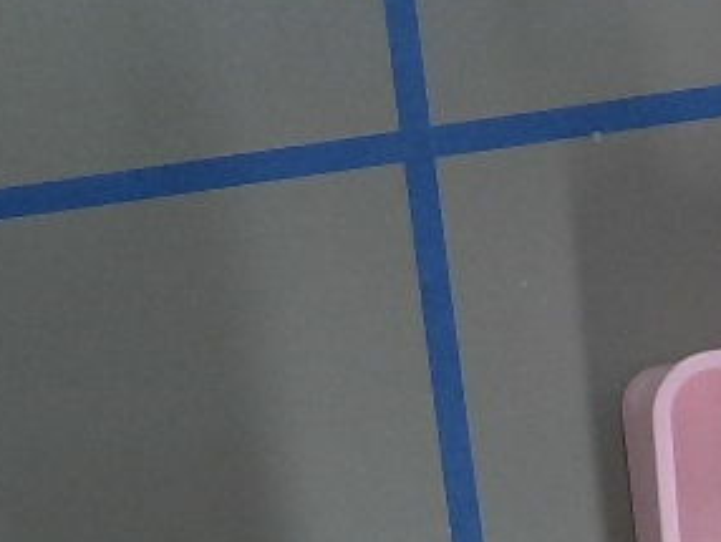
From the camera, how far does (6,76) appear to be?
38.7cm

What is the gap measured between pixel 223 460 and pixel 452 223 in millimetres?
108

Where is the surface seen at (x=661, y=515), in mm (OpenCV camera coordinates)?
(71, 58, 272)

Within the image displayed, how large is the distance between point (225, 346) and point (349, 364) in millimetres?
41

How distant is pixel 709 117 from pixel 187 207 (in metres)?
0.170

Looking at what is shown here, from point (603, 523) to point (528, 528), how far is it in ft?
0.080

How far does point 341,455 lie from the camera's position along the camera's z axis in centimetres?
37.8

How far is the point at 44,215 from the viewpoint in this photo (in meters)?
0.385

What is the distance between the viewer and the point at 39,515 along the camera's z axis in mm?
382

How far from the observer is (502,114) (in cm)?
37.9

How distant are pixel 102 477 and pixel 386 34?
0.172 metres

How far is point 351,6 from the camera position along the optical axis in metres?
0.382

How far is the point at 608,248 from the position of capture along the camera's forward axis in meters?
0.376

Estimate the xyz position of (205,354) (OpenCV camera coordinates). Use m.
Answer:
(-0.051, 0.027, 0.381)

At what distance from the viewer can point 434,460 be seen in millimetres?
376

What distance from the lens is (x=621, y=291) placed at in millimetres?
375

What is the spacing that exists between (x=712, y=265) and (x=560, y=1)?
97 millimetres

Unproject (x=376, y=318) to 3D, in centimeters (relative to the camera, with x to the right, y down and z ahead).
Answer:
(0.5, 1.6, 37.9)
